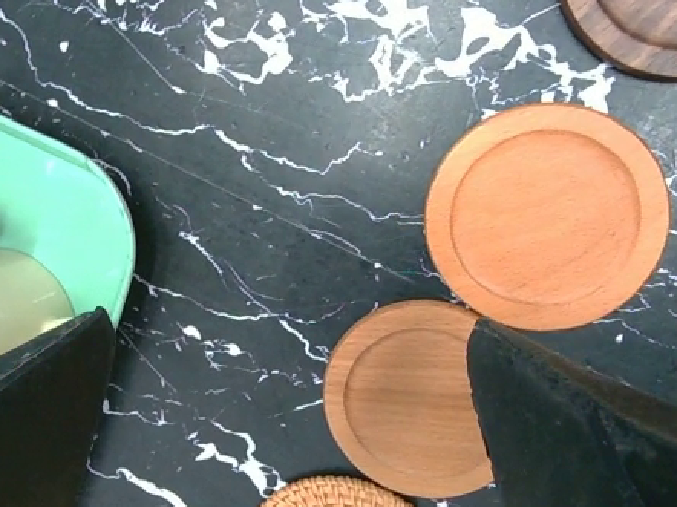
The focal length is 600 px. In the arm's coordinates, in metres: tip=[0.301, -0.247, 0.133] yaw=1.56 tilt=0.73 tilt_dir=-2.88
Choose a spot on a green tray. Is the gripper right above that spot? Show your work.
Green tray: pixel (34, 195)
Going straight down, the gripper lands at: (353, 251)
Offset right in the image ≈ -0.157 m
Offset up in the image ≈ 0.021 m
Image right, in the arm's axes = (cos(yaw), sin(yaw)) = (cos(1.56), sin(1.56)) = (0.011, 1.000)
Image up, in the arm's axes = (-sin(yaw), cos(yaw)) = (-1.000, 0.011)
Move = offset right × image right + offset up × image up = -0.157 × (0.011, 1.000) + 0.021 × (-1.000, 0.011) = (-0.023, -0.157) m
Goal = tip + move = (0.301, -0.247) + (-0.023, -0.157) = (0.278, -0.404) m
Length of the move = √((-0.023)² + (-0.157)²) = 0.159 m
Lined up (within 0.02 m)? 0.159 ≥ 0.02, so no
